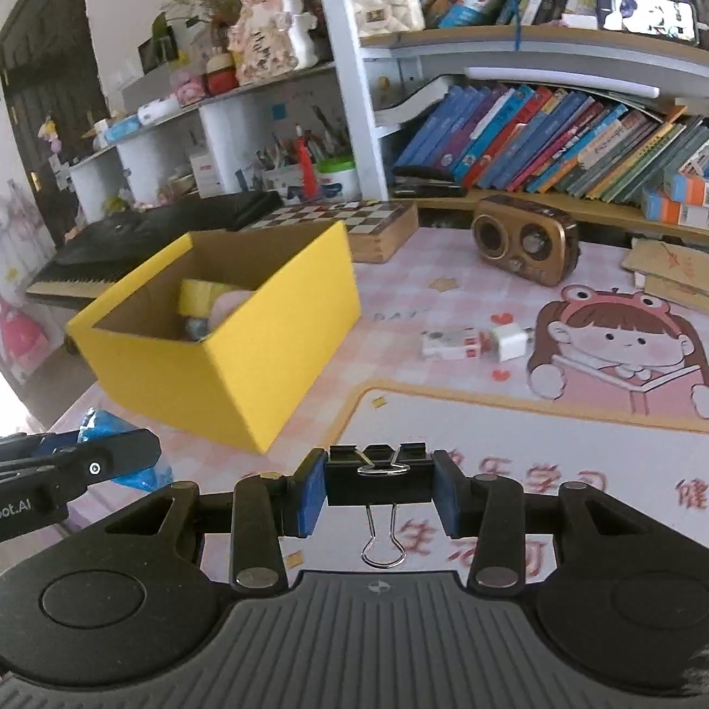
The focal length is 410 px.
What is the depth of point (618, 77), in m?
0.462
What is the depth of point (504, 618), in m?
0.047
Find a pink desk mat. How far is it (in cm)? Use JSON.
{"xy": [556, 431], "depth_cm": 29.0}
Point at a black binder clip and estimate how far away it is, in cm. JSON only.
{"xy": [378, 478], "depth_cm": 12.0}
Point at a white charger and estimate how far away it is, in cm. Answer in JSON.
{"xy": [509, 343], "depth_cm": 34.6}
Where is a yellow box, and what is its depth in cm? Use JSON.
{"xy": [261, 349], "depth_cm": 30.0}
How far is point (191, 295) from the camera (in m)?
0.429
